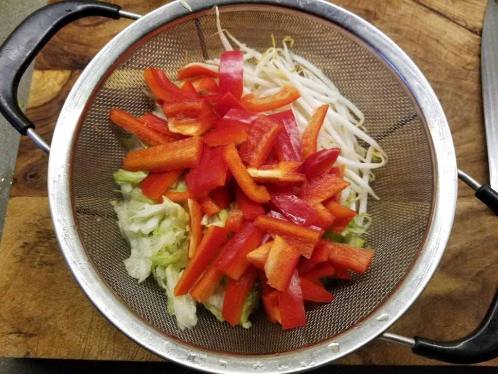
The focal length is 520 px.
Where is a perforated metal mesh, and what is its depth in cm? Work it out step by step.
Pixel: (388, 184)
Opposite edges: (75, 157), (431, 189)
Size in pixels = sqrt((431 - 75)**2 + (189 - 157)**2) = 357 px
Real size ~ 22.0 cm
Distance from the camera = focal length * real size / size in pixels = 520 * 22.0 / 357 = 32.0 cm
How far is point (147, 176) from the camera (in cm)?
30.8
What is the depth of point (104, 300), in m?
0.271
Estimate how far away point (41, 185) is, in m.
0.337
